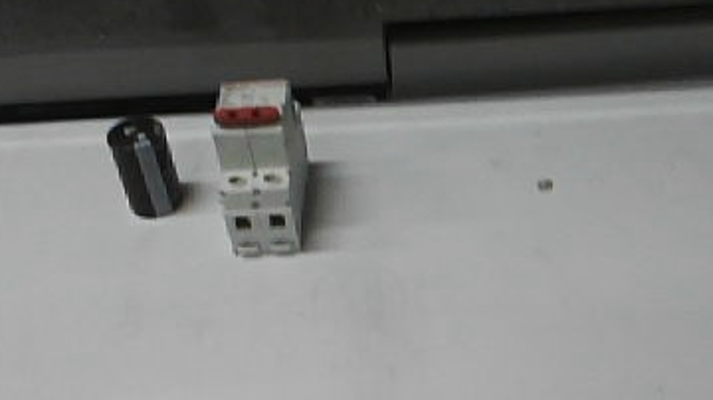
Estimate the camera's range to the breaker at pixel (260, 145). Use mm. around 473 millimetres
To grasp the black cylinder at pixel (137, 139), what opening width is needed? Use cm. around 2.8 centimetres
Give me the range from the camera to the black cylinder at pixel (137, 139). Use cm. around 50.4 centimetres
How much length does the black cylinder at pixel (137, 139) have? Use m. around 0.052 metres
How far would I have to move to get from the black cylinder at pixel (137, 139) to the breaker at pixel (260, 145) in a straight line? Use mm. around 74 millimetres
